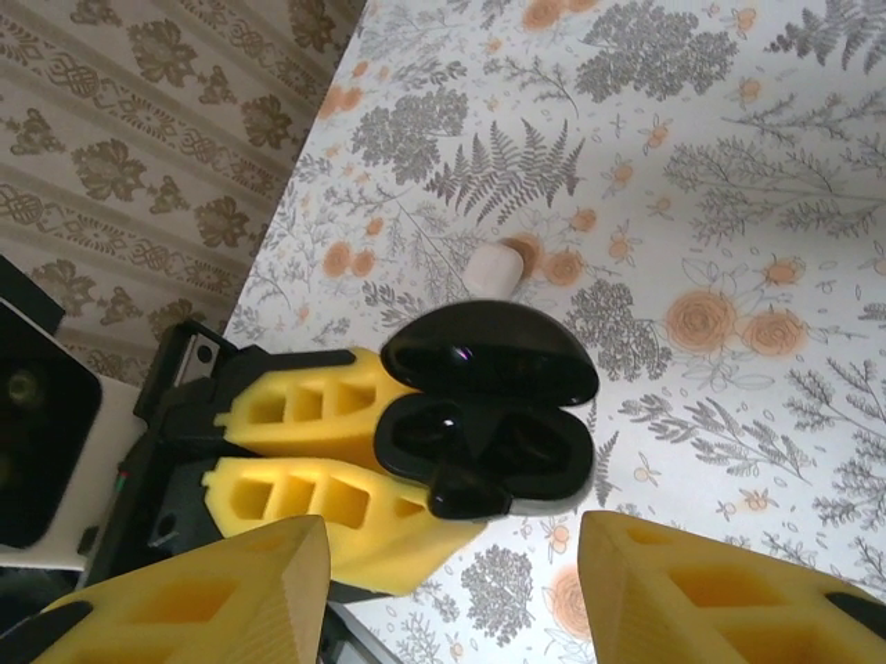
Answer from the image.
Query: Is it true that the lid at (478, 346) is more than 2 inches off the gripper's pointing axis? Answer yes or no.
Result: no
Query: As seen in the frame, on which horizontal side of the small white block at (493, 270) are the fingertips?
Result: left
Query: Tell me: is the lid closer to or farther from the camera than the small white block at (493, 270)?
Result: closer
